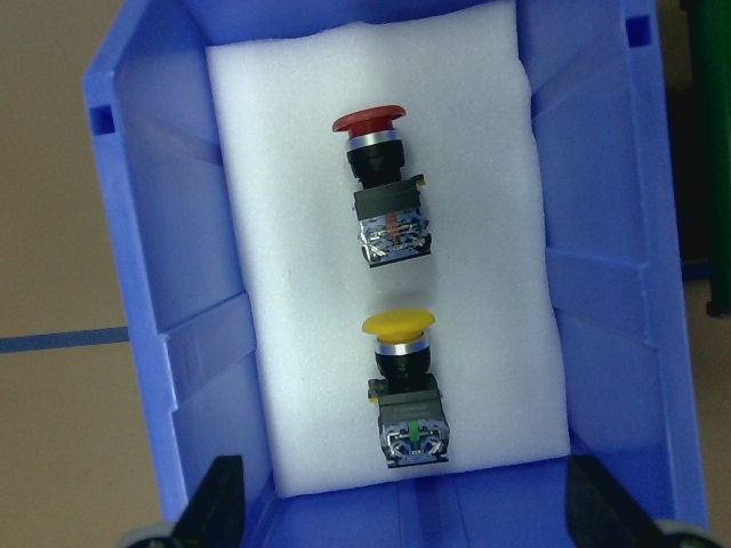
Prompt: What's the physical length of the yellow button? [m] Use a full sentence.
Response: The real-world length of the yellow button comes to approximately 0.036 metres.

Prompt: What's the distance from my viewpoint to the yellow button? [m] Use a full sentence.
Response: The depth at the yellow button is 0.272 metres.

